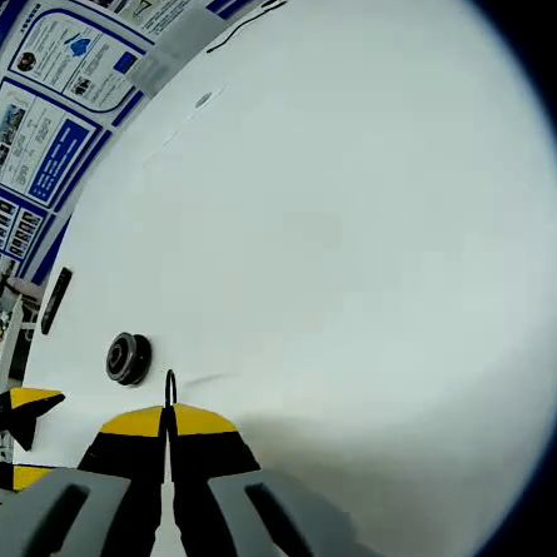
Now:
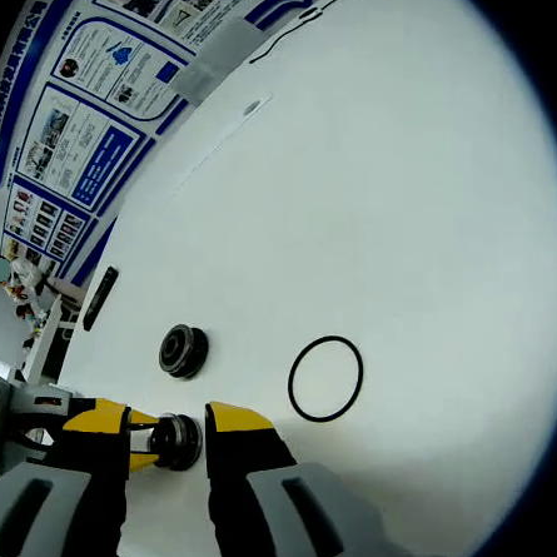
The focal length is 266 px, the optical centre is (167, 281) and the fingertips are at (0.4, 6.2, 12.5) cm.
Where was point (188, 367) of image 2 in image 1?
[133, 374]
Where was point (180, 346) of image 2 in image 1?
[124, 354]
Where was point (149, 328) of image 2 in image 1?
[99, 334]
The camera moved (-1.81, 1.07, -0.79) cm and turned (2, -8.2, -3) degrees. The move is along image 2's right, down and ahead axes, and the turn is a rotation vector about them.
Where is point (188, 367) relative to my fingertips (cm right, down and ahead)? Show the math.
Same point in image 1: (133, 374)
Lens distortion: too large to triangulate
Estimated depth ≈ 19.5 cm
Right of the camera ≈ 1.6 cm
Down from the camera ≈ 6.5 cm
From the fingertips = (right, down, depth) - fingertips = (1.6, 6.5, 19.5) - (0.4, 6.2, 12.5) = (1.2, 0.3, 7.0) cm
Between the fingers? no
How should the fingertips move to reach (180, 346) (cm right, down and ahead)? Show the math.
Same point in image 1: (124, 354)
Lens distortion: too large to triangulate
Estimated depth ≈ 20.1 cm
Right of the camera = (x - centre x) * depth / focal length = (180 - 167) * 20.1 / 266 = 1.0 cm
Down from the camera = (y - centre y) * depth / focal length = (346 - 281) * 20.1 / 266 = 4.9 cm
From the fingertips = (right, down, depth) - fingertips = (1.0, 4.9, 20.1) - (0.4, 6.2, 12.5) = (0.6, -1.3, 7.6) cm
Between the fingers? no
